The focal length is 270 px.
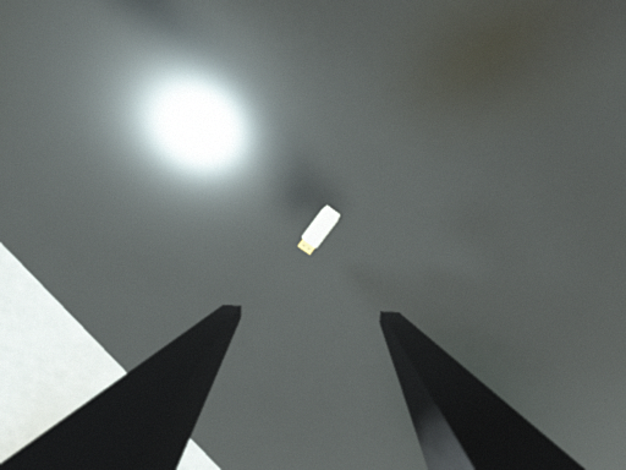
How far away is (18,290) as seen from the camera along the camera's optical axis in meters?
1.173

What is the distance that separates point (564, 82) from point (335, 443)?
1.424ft

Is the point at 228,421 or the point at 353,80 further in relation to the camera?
the point at 228,421

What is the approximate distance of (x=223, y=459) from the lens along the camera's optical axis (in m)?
0.325

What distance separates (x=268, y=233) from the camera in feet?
0.844

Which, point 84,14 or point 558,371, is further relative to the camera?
point 558,371

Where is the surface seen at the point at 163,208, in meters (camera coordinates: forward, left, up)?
(0.250, 0.140, 0.025)

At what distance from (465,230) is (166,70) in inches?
11.90

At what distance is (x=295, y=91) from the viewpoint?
0.227m

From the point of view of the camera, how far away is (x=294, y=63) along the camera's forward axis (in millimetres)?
222

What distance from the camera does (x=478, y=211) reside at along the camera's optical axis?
0.835ft

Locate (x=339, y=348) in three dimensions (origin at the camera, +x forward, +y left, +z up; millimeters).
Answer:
(289, -28, -122)

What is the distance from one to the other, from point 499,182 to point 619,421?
33.8cm

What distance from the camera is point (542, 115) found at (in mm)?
235

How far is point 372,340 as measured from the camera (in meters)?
0.287

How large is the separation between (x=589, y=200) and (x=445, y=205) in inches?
5.39

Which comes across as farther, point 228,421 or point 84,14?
point 228,421
